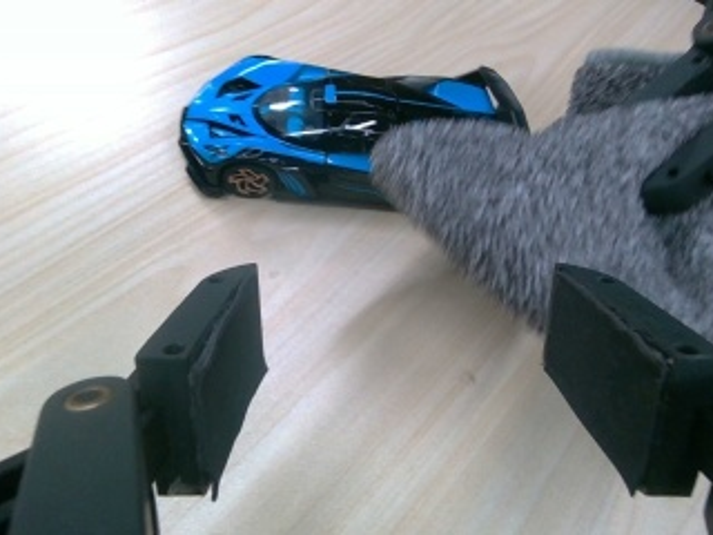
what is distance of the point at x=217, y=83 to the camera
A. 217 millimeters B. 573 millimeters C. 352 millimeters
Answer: A
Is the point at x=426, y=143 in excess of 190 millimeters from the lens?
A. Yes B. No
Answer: B
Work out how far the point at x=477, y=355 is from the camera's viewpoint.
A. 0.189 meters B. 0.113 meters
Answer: A
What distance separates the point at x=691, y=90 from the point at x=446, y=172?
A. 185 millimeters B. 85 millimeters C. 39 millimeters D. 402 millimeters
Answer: B
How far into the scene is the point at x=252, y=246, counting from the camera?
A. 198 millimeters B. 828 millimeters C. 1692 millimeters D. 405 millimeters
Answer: A
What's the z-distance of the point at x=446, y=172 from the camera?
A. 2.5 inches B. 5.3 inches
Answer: B
